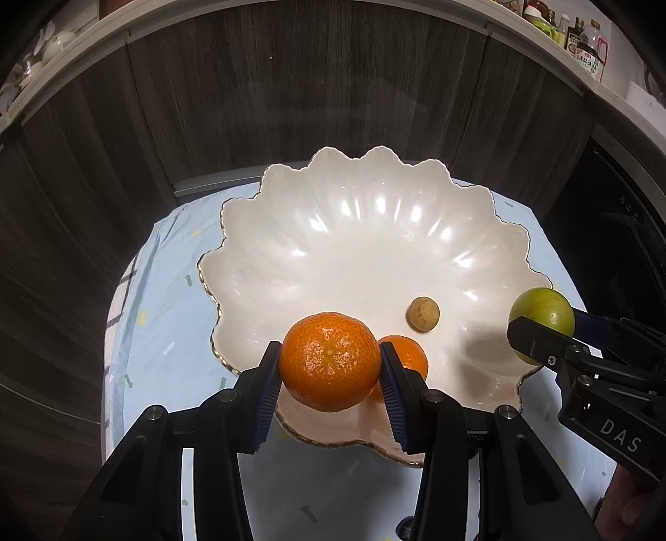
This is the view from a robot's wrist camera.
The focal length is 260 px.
Can you tell how far the spot at [402, 496] is from the camera?
[1] 8.6 in [2] 5.3 in [3] 3.2 in
2
the camera and the spot at [183, 162] more than 10 in apart?
[1] Yes [2] No
1
Can you tell how far the spot at [499, 314] is from the camera?
[1] 7.6 in [2] 5.2 in
1
What depth would a depth sensor at the camera report for the spot at [286, 371]?
[1] 3.9 in [2] 2.7 in
1
